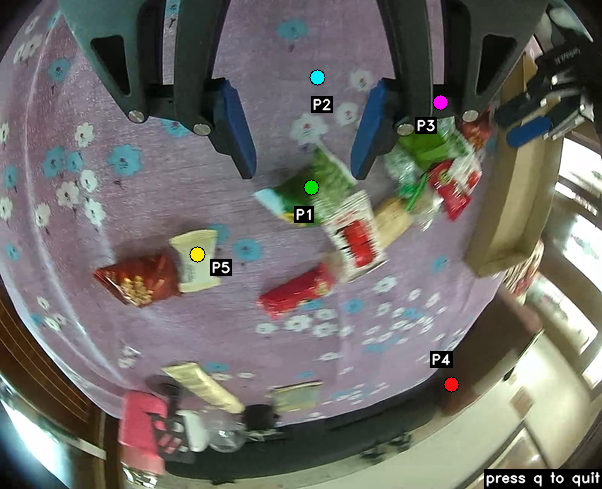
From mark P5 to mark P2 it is 14.6 cm.
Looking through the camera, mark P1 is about 13.5 cm away.
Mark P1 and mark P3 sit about 8.8 cm from each other.
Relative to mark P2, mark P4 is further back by 96.6 cm.
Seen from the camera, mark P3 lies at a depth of 5.9 cm.
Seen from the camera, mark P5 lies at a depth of 15.0 cm.
